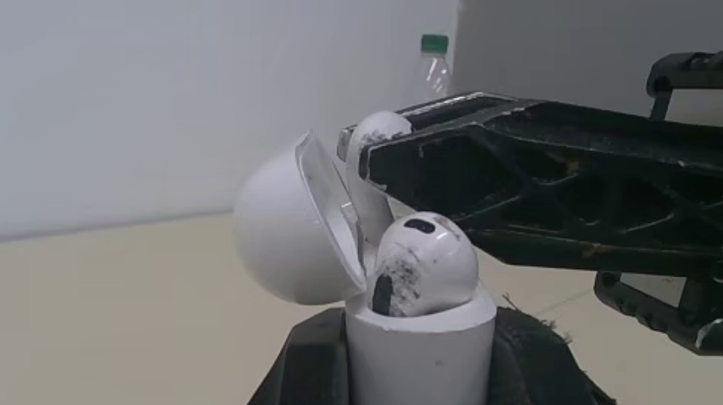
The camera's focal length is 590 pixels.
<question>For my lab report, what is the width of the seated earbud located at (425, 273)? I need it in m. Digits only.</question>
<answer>0.014</answer>
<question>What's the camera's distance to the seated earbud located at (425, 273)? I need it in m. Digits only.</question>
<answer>0.076</answer>
